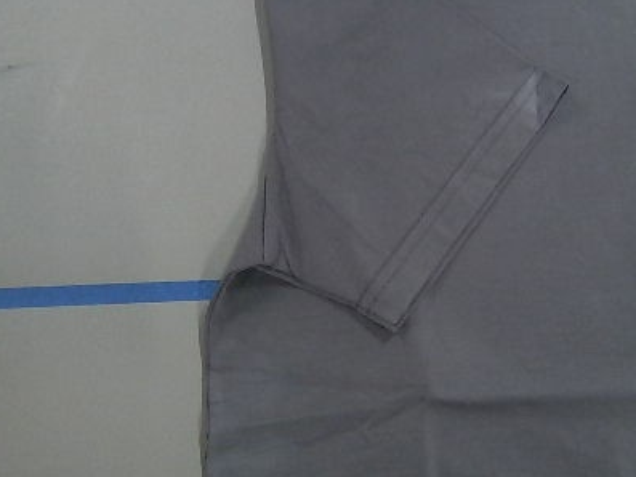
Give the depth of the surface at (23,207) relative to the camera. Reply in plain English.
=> Roughly 37.5 centimetres from the viewpoint.
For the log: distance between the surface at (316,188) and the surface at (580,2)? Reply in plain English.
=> I'd say 19.1 centimetres.
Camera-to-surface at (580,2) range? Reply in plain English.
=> Somewhere near 42.6 centimetres.
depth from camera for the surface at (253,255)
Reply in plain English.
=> The surface at (253,255) sits about 37.7 centimetres away.
